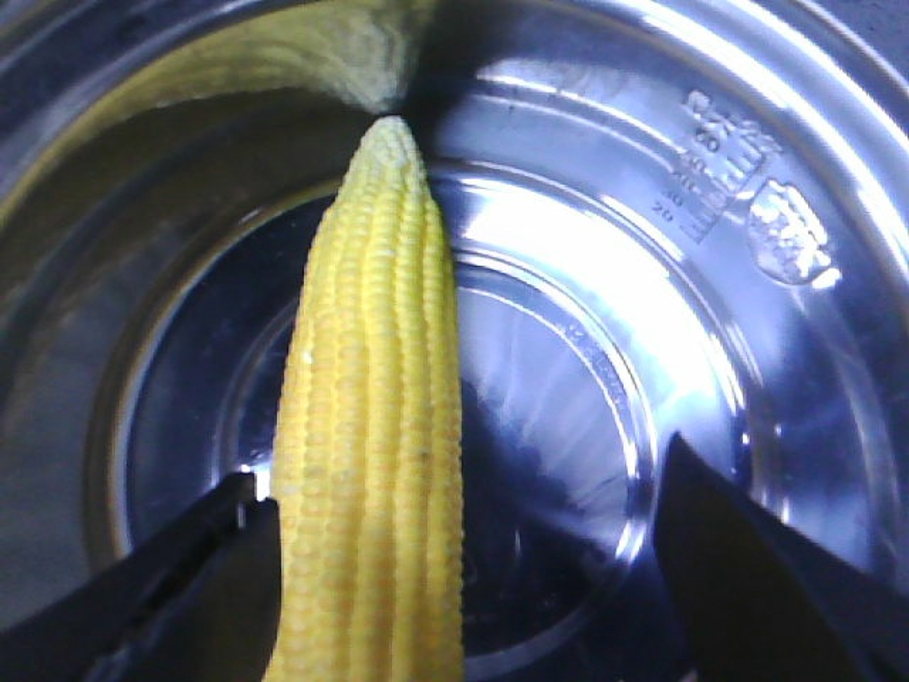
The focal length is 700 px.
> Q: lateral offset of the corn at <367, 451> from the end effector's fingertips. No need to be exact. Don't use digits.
Left by two centimetres.
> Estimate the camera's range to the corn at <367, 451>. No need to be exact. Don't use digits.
Sixteen centimetres.
